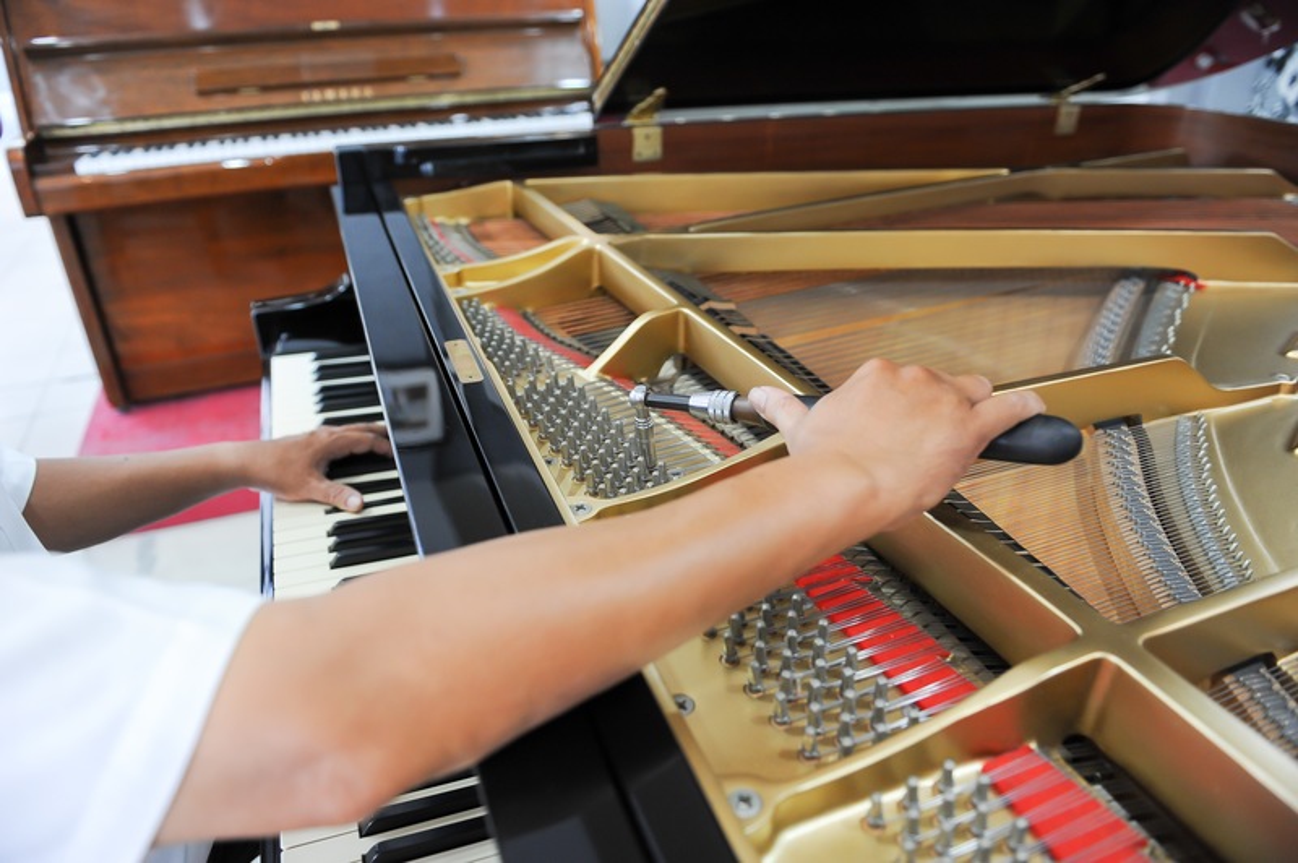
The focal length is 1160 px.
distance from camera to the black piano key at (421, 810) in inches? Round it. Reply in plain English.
Judging by eye, the black piano key at (421, 810) is 29 inches from the camera.

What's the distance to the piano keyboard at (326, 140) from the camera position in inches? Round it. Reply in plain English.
The piano keyboard at (326, 140) lies at roughly 81 inches from the camera.

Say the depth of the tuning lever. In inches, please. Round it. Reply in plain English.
The camera sees the tuning lever at a depth of 29 inches.

